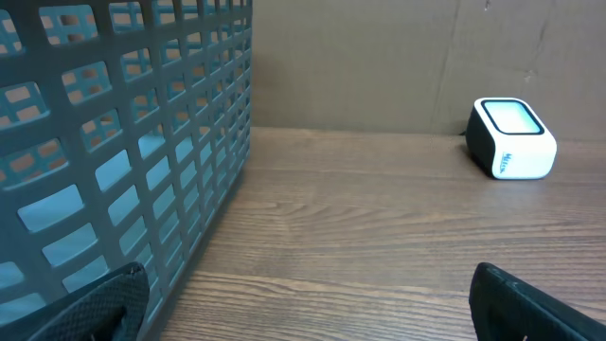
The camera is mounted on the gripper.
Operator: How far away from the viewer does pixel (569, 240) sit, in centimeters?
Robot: I'd say 34.9 centimeters.
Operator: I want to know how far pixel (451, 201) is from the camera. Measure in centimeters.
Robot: 41.5 centimeters from the camera.
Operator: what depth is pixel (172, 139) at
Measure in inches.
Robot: That's 8.3 inches.
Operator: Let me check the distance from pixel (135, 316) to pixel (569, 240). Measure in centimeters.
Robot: My estimate is 44.2 centimeters.
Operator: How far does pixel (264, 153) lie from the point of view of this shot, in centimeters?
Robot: Close to 53.4 centimeters.
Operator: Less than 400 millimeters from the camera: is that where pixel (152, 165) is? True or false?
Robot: true
